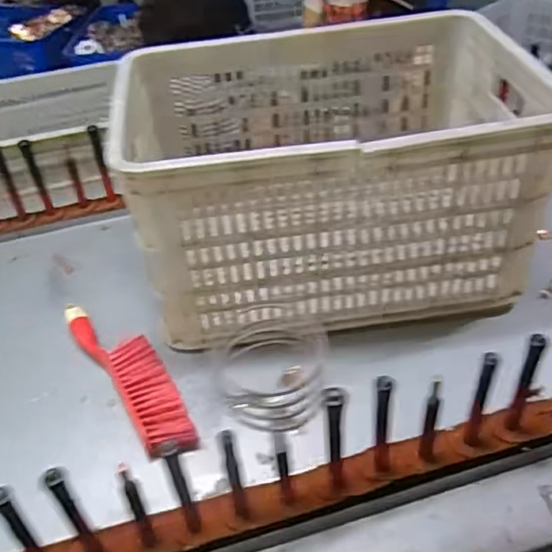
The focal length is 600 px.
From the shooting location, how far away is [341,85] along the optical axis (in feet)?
3.111

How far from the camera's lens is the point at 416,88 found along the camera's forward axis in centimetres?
94.5

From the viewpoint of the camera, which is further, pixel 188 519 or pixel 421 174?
pixel 421 174

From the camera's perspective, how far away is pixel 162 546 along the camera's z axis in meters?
0.586

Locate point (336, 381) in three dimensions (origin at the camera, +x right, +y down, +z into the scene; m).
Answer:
(0.090, 0.157, 0.892)

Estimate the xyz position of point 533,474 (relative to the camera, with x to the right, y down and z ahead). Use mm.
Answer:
(278, 215, 644)

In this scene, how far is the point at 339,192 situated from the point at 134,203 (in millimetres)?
231

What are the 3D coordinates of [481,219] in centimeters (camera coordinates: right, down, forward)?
(24.5, -6.7, 72.2)

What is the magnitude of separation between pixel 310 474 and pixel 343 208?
0.972ft

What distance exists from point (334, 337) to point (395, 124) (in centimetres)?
36.1

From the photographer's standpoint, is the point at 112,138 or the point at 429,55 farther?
the point at 429,55

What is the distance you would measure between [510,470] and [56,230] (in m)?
0.770

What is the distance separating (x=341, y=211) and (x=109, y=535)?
1.399ft

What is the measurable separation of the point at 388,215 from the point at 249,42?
1.235 feet

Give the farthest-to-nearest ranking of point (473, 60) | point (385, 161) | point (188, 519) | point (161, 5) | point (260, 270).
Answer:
point (161, 5) → point (473, 60) → point (260, 270) → point (385, 161) → point (188, 519)

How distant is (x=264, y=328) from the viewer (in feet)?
2.613

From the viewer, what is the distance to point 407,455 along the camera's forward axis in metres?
0.632

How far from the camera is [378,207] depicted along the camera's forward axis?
0.699 m

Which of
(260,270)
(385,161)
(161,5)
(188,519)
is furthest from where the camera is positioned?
(161,5)

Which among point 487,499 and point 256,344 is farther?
point 256,344

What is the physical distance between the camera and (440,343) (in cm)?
87.3

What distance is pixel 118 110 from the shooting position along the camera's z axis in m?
0.704

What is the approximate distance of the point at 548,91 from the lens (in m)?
0.728
